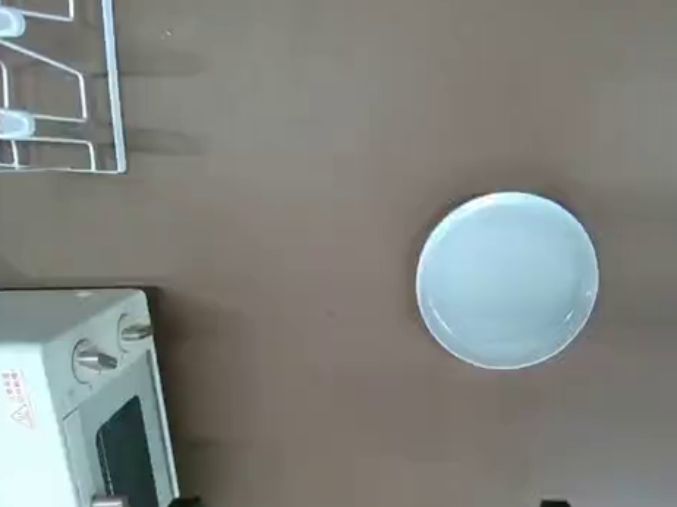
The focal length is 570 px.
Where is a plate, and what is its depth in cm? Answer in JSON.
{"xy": [509, 264], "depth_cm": 58.8}
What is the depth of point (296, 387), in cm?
64.2
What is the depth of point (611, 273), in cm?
59.4
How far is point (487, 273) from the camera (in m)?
0.59
